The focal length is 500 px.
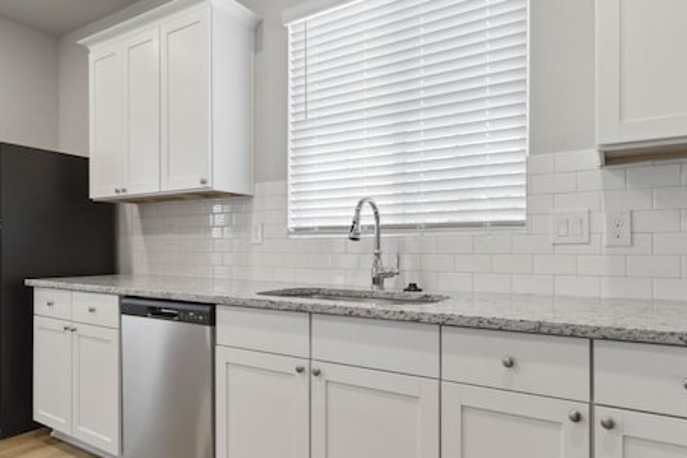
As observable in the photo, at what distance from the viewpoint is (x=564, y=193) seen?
186 centimetres

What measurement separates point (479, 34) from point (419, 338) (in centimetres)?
134

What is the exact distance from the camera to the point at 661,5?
144cm

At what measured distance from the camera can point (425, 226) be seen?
218 centimetres

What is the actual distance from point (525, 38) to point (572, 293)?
100cm

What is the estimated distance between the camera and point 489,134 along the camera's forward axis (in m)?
2.06

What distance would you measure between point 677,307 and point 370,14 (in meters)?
1.76

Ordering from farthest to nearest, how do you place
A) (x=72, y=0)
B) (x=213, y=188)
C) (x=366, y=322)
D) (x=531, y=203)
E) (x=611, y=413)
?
(x=72, y=0) > (x=213, y=188) > (x=531, y=203) > (x=366, y=322) > (x=611, y=413)

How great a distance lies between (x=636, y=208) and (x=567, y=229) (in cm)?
23

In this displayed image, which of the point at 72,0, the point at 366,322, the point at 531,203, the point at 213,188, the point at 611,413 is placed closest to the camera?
the point at 611,413

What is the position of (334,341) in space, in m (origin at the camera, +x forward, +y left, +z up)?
(1.60, 0.03, -0.37)

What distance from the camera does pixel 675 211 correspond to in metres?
1.66

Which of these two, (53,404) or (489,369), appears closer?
(489,369)

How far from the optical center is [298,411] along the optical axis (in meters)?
1.66

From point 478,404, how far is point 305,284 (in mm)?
1269

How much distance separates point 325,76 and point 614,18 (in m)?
1.36

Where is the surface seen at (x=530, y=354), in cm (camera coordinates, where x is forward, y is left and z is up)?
(126, -48, -32)

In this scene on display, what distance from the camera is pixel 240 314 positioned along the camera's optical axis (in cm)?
184

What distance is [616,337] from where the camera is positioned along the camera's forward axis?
1.14m

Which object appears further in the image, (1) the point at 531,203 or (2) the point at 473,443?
(1) the point at 531,203

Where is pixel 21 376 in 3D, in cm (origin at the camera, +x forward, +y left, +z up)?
(281, 187, -86)

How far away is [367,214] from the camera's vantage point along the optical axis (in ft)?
7.67

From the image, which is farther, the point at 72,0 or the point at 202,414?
the point at 72,0
